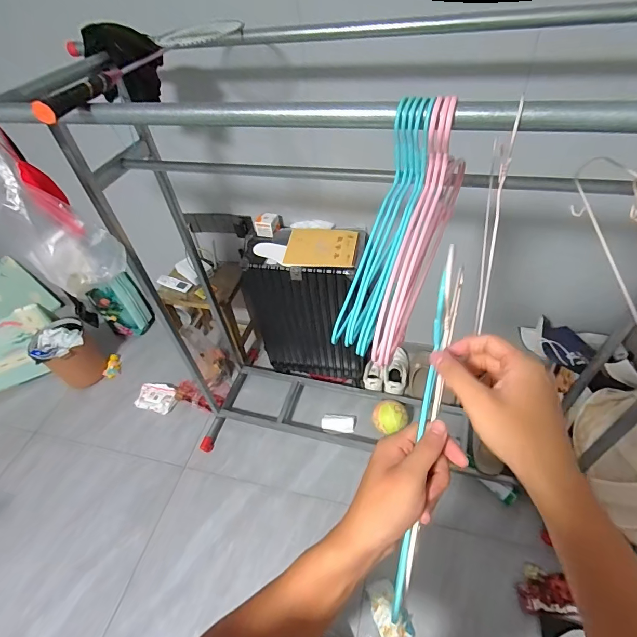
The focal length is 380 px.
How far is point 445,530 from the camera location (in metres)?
1.322

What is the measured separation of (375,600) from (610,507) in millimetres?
761

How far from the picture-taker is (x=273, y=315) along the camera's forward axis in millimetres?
1650

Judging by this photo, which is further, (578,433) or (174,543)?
(174,543)

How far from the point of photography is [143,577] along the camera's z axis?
1.394m

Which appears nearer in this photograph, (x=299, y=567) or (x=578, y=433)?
(x=299, y=567)

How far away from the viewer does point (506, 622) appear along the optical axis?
1.195 m

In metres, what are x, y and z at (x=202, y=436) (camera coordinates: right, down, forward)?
(-0.527, 0.537, 1.746)

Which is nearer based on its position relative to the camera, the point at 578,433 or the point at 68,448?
the point at 578,433

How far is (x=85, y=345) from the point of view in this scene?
1.882 meters

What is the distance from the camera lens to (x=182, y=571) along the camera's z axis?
137.5 centimetres

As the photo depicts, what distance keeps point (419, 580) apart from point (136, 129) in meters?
1.645

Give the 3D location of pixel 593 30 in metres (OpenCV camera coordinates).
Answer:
(0.615, -0.644, 0.857)

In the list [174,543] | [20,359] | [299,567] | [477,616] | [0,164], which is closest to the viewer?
[299,567]

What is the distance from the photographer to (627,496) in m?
1.074

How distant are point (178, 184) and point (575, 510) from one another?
1.540m

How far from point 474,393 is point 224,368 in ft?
5.652

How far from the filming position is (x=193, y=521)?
4.893 feet

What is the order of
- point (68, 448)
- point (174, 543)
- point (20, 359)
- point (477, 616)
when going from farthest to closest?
point (20, 359) → point (68, 448) → point (174, 543) → point (477, 616)

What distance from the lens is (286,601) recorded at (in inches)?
13.09

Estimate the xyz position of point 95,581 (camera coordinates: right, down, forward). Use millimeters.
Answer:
(-831, 978, 1425)

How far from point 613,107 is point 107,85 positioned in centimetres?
75.0

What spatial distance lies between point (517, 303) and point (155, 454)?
1.636m
